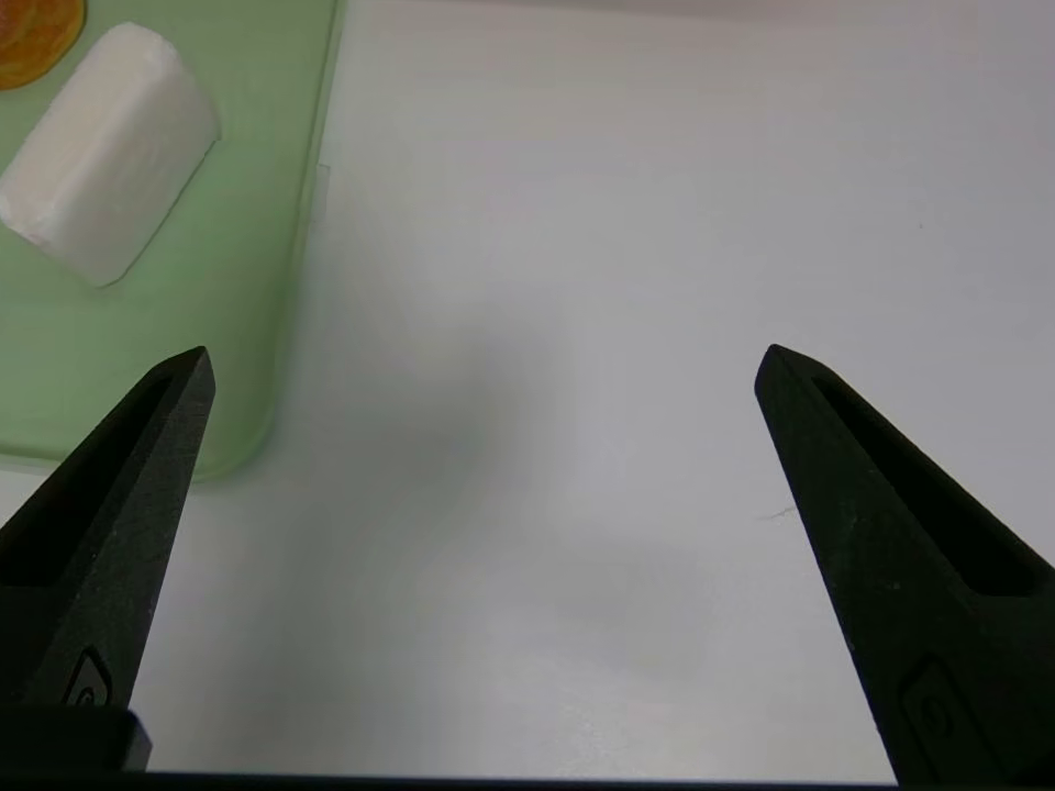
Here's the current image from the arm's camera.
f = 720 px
Operator: Please say whether the white block at <124, 133> is narrow enough for gripper fingers that open to 4 cm.
A. No B. Yes
Robot: A.
Operator: Which way sideways should the white block at <124, 133> move so that it sits halfway across the photo horizontally?
A. right B. left
Robot: A.
